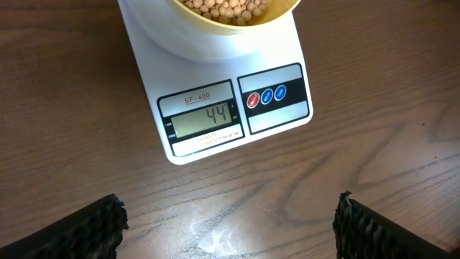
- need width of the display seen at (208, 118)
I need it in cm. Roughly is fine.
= 2
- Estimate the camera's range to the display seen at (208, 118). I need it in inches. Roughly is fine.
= 8
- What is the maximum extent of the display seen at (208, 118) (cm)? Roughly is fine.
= 5
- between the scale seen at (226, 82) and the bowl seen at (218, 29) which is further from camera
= scale
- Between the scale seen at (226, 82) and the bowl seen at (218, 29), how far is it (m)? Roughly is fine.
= 0.06
